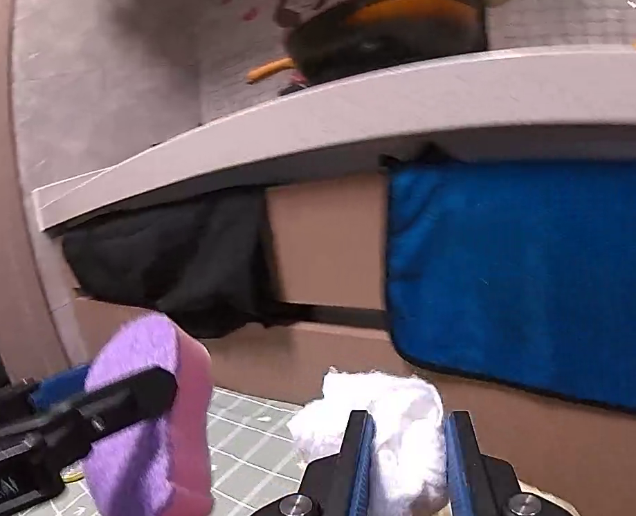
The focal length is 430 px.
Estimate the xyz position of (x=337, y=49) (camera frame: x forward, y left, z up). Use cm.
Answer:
(57.4, -1.5, 30.6)

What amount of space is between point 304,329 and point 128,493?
333mm

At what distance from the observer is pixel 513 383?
12.76 inches

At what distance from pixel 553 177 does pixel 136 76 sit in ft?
3.922

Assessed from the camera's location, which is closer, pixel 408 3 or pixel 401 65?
pixel 408 3

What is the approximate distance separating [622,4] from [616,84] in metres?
0.637

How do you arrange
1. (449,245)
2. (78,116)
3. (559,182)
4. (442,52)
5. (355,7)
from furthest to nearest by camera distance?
(78,116) → (442,52) → (355,7) → (449,245) → (559,182)

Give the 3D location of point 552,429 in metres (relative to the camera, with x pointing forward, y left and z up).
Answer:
(0.315, -0.206, -0.152)

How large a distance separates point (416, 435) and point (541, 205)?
23.3 centimetres

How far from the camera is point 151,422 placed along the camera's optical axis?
14.8 centimetres

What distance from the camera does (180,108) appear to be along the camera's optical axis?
123.7cm

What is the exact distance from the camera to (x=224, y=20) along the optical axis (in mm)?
1149

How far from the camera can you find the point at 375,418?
11.3 centimetres

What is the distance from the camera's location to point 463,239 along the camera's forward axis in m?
0.319

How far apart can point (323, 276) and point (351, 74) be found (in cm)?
36.0

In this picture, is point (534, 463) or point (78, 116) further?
point (78, 116)

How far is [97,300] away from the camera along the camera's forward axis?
32.90 inches

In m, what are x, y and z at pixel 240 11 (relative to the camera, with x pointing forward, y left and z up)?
(1.104, 0.264, 0.731)

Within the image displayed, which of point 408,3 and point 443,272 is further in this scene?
point 408,3

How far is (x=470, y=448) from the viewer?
89mm

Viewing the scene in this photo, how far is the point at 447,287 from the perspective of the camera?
33.7 centimetres

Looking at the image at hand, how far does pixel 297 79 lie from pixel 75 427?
107.1 cm

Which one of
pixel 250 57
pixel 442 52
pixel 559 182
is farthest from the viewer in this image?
pixel 250 57
